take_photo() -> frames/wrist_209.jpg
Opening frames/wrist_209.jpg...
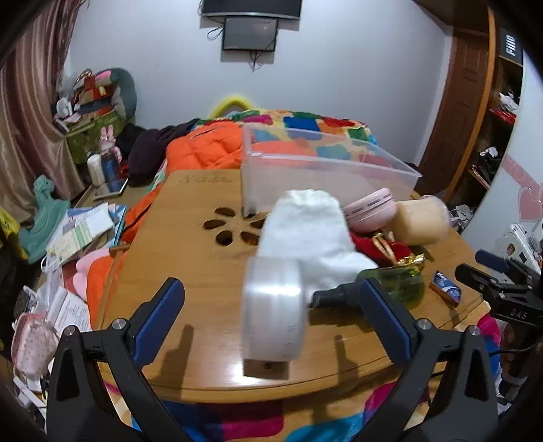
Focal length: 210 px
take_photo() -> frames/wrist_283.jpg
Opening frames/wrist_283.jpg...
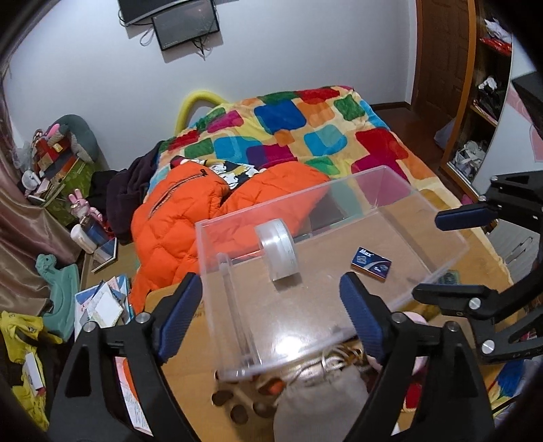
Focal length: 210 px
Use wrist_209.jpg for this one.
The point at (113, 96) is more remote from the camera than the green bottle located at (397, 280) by 37 inches.
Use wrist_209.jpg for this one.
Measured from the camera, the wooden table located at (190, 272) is 7 inches away.
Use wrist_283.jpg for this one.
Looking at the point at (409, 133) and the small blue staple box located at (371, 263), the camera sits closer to the small blue staple box located at (371, 263).
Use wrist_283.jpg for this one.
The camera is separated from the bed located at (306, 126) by 26 inches.
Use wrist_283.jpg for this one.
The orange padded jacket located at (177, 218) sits 13 inches from the camera.
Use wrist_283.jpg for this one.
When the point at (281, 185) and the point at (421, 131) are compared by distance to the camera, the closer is the point at (281, 185).
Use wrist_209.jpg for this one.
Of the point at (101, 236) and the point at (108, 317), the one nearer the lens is the point at (108, 317).
